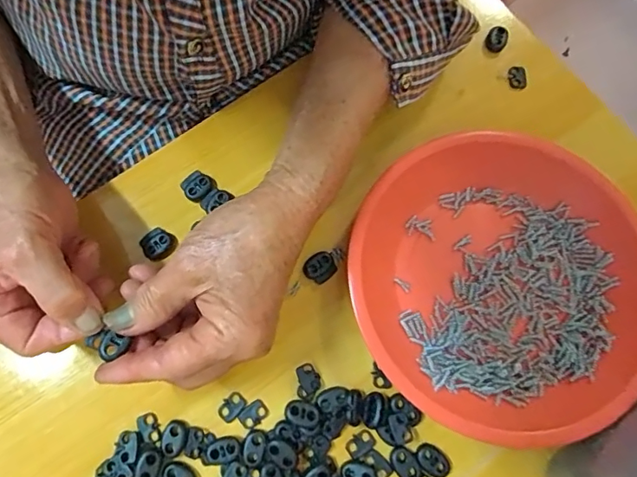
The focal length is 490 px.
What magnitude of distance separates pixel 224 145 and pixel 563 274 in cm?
24.9

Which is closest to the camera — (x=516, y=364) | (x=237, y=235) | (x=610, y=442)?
(x=237, y=235)

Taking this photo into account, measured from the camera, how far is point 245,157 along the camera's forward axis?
353 millimetres

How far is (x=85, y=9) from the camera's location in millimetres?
283

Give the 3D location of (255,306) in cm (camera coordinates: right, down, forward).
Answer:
(-3.2, 3.3, 24.1)

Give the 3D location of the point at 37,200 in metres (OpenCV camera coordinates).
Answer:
(-0.153, -0.021, 0.250)

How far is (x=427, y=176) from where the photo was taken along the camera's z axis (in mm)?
349

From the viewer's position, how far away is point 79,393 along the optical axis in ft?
1.02

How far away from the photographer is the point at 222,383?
0.32m

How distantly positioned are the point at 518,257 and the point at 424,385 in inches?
4.43

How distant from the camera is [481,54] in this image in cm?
38.9

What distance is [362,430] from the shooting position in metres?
0.32

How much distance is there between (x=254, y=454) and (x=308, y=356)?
0.07 metres

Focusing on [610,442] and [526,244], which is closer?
[610,442]

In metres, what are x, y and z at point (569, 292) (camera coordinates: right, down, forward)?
(0.164, 0.035, 0.345)

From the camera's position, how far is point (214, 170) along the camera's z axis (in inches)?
13.57

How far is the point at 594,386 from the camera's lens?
32.4cm

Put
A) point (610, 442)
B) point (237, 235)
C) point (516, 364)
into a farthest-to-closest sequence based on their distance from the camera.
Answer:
point (516, 364)
point (610, 442)
point (237, 235)

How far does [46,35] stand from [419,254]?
0.29 m

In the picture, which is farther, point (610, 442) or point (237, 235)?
point (610, 442)

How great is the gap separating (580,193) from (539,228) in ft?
0.11

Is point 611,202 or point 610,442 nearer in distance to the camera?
point 610,442

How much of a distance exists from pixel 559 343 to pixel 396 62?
20.9 centimetres
